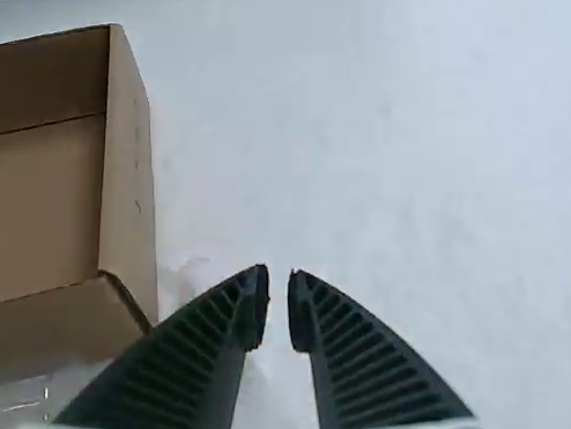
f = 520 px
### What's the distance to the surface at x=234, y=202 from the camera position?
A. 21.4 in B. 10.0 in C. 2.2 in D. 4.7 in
B

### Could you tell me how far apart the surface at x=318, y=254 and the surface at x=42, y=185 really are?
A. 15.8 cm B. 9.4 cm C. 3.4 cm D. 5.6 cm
A

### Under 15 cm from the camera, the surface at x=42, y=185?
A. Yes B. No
B

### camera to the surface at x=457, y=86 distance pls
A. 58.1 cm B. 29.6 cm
B

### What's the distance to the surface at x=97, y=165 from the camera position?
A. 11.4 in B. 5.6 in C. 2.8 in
A

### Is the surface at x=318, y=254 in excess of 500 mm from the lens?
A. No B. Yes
A

